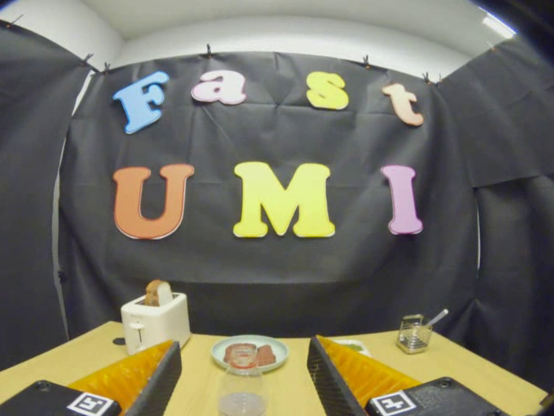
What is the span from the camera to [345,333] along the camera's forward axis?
78.1 centimetres

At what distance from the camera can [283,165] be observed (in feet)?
3.00

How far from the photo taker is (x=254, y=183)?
0.88 meters

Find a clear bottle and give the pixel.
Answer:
(241,408)

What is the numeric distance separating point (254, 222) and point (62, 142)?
36.27 inches

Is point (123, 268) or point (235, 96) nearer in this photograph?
point (123, 268)

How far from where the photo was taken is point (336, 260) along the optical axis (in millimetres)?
830

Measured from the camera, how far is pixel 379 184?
3.033 ft

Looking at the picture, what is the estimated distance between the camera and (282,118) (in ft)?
3.17

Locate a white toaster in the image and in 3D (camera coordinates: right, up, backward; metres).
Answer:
[154,321], at (-0.266, -0.279, -0.467)

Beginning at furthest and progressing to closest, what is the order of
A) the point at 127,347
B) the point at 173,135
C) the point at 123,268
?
the point at 173,135, the point at 123,268, the point at 127,347

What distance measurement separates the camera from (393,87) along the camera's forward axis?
108.1 cm

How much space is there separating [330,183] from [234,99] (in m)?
0.55

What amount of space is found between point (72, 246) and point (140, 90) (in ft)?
2.74

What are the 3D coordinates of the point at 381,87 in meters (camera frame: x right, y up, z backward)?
(0.528, 0.694, -1.070)

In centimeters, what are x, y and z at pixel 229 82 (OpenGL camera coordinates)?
(-18.1, 63.8, -99.2)

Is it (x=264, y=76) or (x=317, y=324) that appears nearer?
(x=317, y=324)

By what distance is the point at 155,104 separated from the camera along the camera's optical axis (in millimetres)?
935

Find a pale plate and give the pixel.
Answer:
(255,339)

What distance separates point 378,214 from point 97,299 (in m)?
1.10

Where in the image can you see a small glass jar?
(415, 334)
